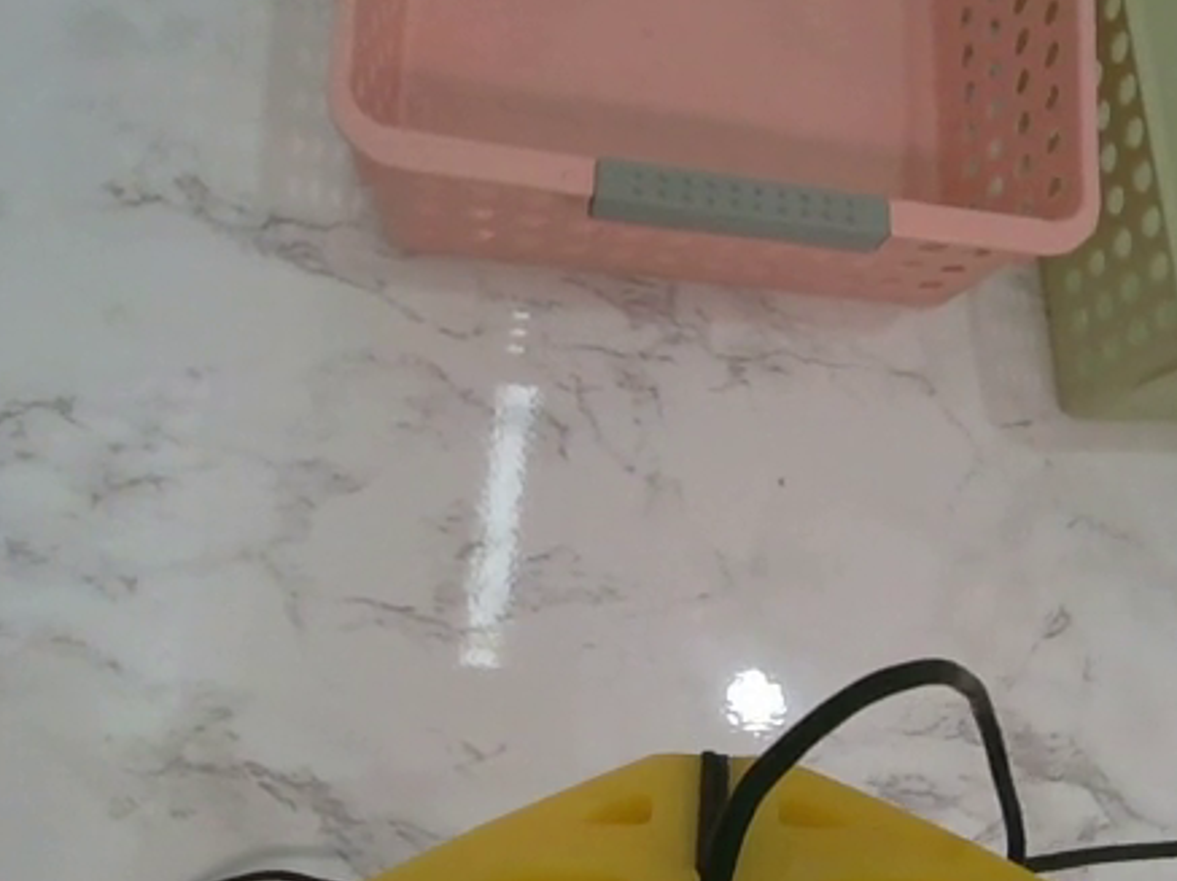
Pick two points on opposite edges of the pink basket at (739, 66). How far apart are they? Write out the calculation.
True size ≈ 21.1 cm
Opposite edges: (335, 76), (1094, 76)
Size in pixels = 1094 − 335 = 759 px
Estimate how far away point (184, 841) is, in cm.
28.6
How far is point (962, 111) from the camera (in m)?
0.37
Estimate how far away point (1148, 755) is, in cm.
35.8
